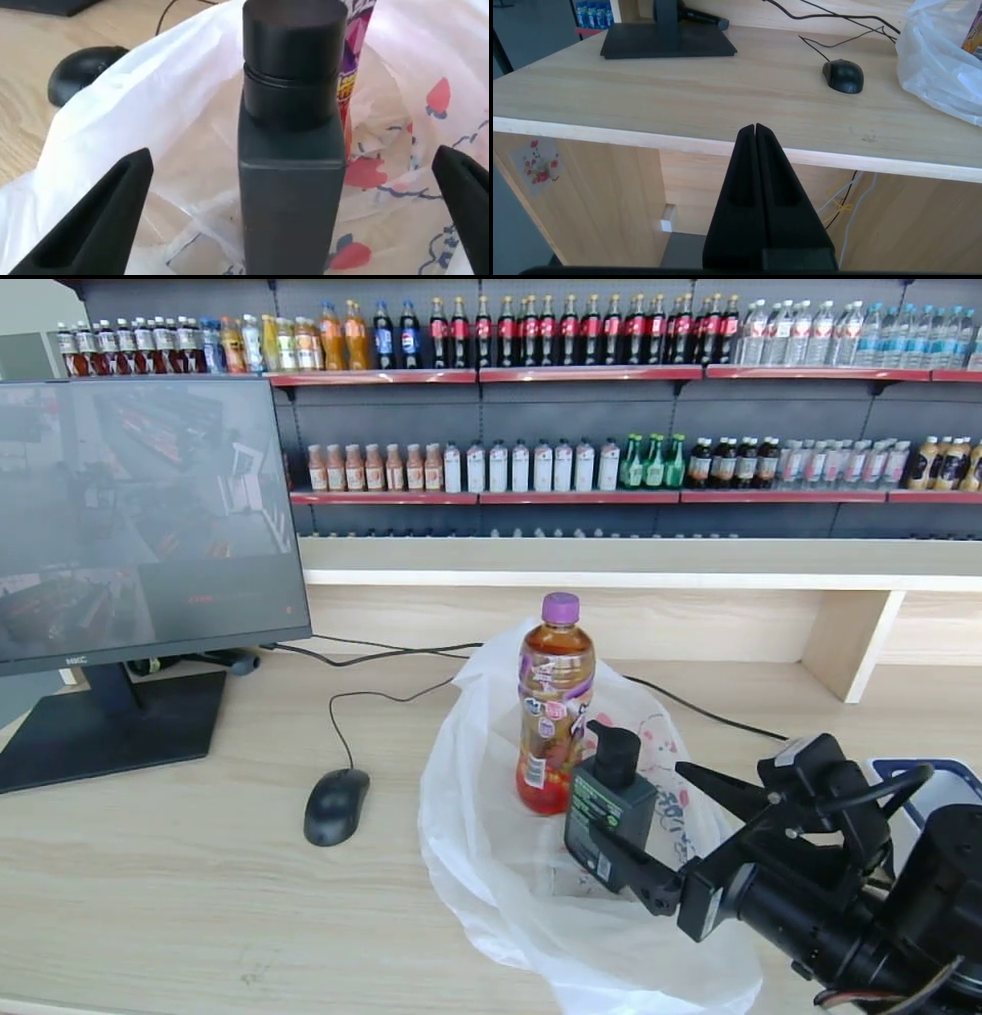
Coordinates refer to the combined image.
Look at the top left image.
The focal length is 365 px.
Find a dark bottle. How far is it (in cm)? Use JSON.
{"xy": [290, 240], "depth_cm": 12.7}
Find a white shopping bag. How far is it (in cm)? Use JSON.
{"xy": [115, 118], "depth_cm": 20.3}
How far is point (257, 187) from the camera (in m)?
0.11
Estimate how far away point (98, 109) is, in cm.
20.7
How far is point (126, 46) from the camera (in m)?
0.41
